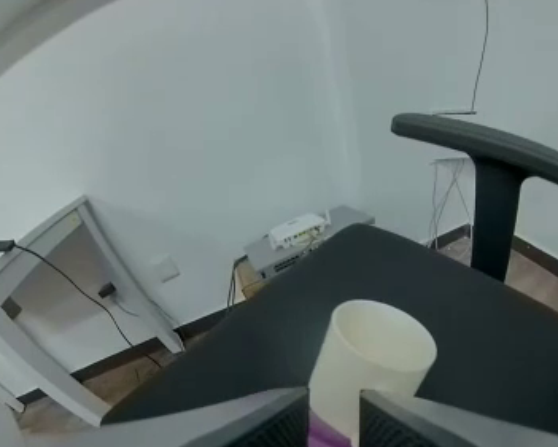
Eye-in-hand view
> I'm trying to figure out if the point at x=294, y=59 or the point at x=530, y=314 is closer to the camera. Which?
point at x=530, y=314
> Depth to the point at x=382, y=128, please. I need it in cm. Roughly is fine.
84
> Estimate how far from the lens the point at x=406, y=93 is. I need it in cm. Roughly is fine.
79
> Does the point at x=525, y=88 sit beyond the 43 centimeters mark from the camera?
yes
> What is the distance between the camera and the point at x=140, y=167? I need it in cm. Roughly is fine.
79
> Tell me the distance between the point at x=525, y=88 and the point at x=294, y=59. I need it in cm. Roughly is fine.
86
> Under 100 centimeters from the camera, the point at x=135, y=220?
yes
